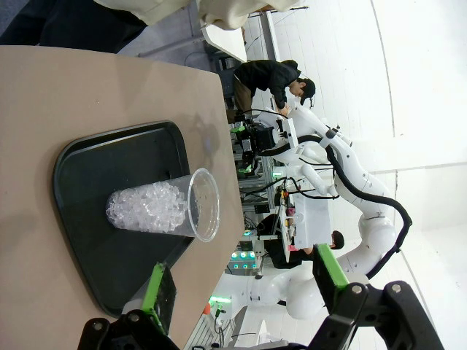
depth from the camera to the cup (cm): 29
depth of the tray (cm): 34
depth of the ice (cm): 31
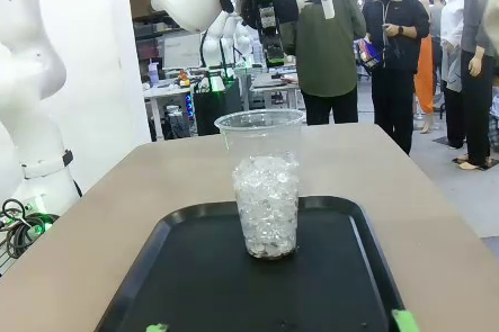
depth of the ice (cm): 38
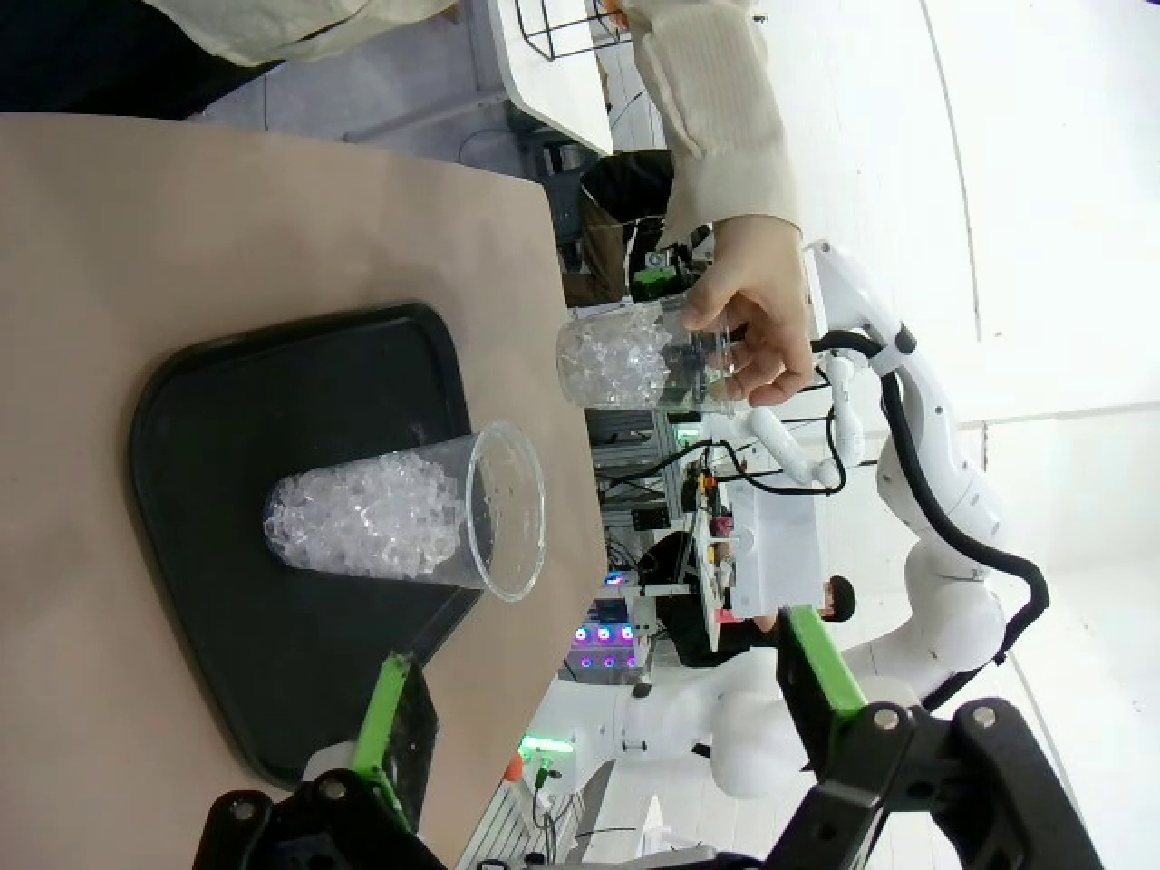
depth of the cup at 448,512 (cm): 29
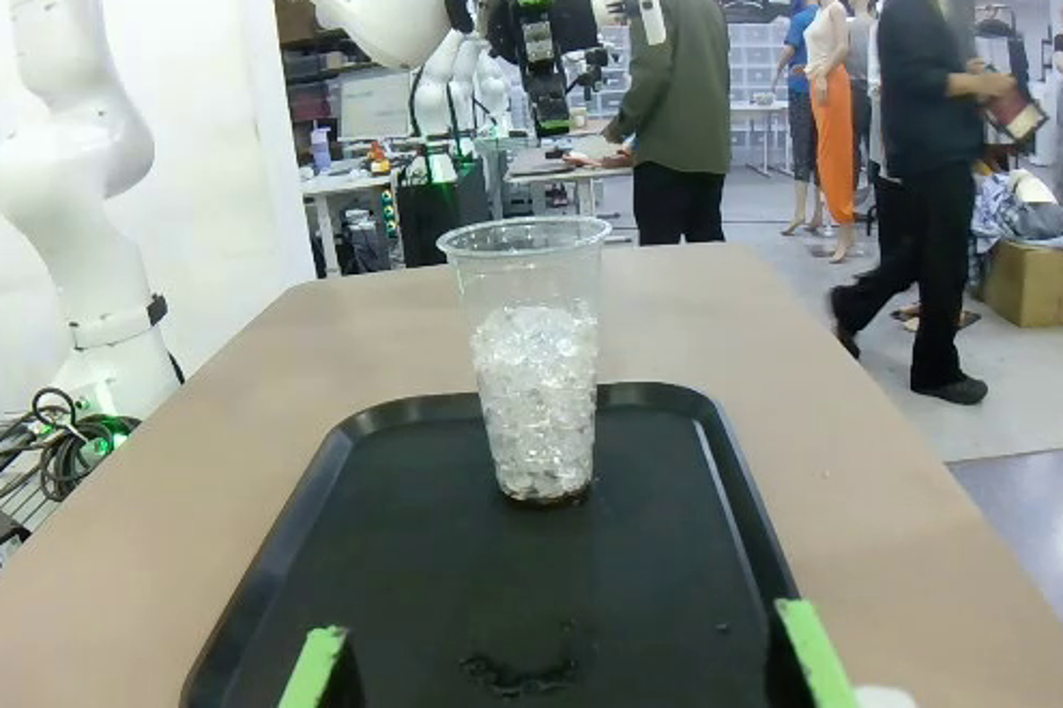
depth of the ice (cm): 37
